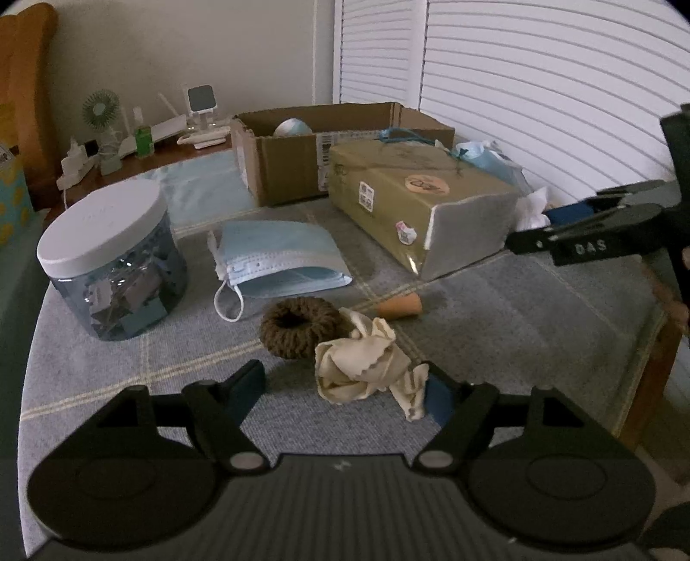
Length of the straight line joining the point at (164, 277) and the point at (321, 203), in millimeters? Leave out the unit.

161

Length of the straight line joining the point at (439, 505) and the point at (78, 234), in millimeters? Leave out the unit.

210

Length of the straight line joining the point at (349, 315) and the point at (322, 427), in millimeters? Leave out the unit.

57

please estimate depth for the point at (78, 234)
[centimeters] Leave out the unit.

14.1

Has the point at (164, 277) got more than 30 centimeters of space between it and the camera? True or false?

false

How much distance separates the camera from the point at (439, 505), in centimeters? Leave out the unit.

4.6

